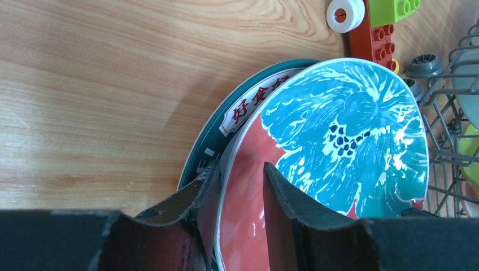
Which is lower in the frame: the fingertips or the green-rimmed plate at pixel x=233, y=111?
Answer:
the fingertips
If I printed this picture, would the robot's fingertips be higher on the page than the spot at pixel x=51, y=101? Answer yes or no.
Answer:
no
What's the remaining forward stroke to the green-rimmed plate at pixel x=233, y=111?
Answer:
1.6 centimetres
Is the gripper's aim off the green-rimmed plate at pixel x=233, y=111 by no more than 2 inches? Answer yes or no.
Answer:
yes
